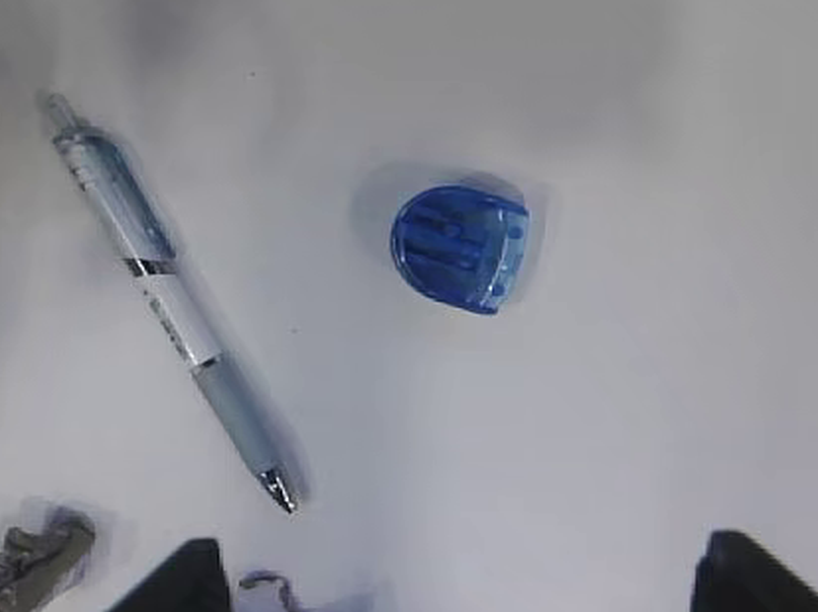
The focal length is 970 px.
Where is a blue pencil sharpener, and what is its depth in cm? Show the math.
Position in the image: (457, 237)
Edges: (394, 224), (519, 266)
Size in pixels = √((519 - 394)² + (266 - 224)²) = 132 px
Real size ≈ 4.1 cm
Distance = focal length × real size / size in pixels = 970 × 4.1 / 132 = 30.1 cm
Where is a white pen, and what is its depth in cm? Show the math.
Position in the image: (89, 151)
Edges: (56, 95), (298, 502)
Size in pixels = √((298 - 56)² + (502 - 95)²) = 474 px
Real size ≈ 15.1 cm
Distance = focal length × real size / size in pixels = 970 × 15.1 / 474 = 30.9 cm
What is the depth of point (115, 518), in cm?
32.4
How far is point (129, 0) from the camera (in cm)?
30.6
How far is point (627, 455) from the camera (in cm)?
31.7
